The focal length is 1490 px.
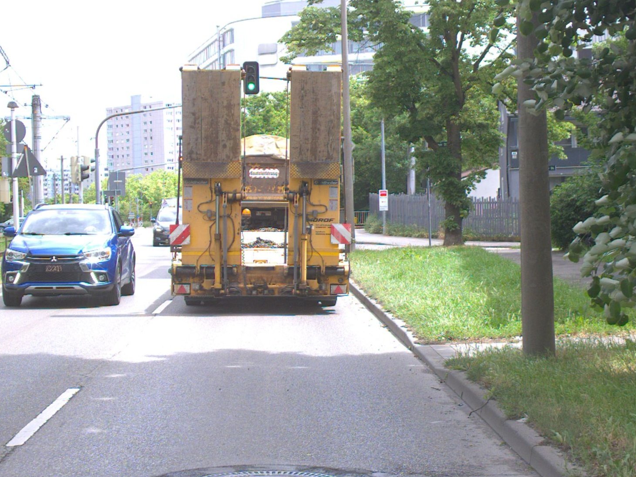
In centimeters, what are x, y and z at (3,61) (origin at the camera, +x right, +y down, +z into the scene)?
(-1084, -606, 5113)

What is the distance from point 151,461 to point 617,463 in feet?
9.15

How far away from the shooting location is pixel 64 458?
8984 mm

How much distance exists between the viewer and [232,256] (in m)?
20.6

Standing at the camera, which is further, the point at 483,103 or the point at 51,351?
the point at 483,103

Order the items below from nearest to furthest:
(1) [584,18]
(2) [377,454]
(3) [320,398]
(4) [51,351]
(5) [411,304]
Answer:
1. (2) [377,454]
2. (1) [584,18]
3. (3) [320,398]
4. (4) [51,351]
5. (5) [411,304]

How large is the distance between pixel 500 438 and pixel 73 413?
3.24 m

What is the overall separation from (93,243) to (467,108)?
23.7 meters

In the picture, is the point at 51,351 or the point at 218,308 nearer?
the point at 51,351

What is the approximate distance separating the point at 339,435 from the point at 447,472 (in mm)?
1574

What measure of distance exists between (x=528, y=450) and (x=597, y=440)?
1.82ft

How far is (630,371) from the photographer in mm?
11576

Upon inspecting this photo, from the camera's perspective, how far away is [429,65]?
152 feet

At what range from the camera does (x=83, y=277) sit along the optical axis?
23039mm

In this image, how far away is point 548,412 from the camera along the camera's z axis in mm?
9397

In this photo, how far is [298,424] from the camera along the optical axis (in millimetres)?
10533

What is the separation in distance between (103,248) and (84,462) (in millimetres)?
14267

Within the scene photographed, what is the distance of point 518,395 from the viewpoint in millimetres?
10379

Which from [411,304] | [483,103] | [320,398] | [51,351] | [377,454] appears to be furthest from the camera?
[483,103]

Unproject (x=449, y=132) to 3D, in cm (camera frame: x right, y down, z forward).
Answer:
(403, -324, 4591)

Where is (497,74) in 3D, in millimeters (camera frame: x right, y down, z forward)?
(5292, -4813, 44036)

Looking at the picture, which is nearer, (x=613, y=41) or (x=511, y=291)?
(x=613, y=41)

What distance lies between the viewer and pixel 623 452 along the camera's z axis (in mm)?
8257
